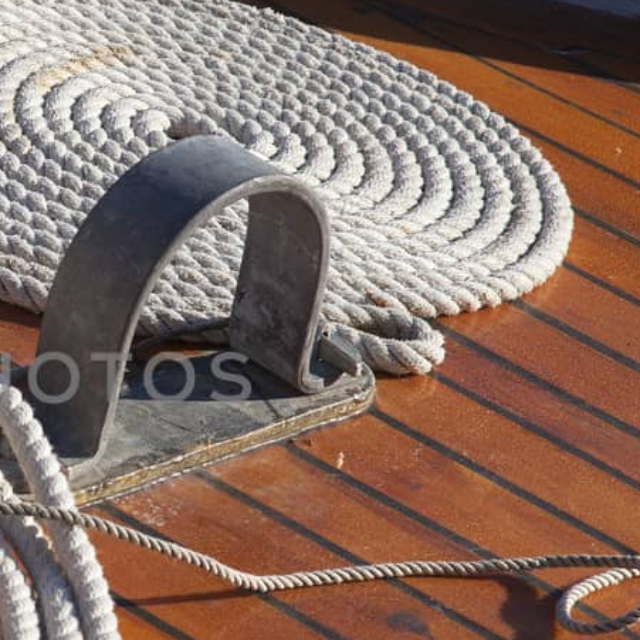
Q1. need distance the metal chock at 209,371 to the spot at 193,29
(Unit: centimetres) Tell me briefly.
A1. Looks like 41 centimetres.

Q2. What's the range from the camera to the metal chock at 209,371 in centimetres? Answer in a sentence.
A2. The camera is 206 centimetres from the metal chock at 209,371.

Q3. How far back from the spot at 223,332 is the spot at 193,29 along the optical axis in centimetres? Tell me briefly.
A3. Looks like 31 centimetres.

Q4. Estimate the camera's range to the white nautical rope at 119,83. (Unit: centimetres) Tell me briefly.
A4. 231 centimetres from the camera.

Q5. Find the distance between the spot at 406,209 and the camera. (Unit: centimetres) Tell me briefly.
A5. Roughly 223 centimetres.

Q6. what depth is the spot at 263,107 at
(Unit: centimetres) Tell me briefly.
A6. Depth: 231 centimetres.

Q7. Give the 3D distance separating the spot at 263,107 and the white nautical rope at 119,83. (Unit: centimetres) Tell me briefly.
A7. Somewhere around 10 centimetres.

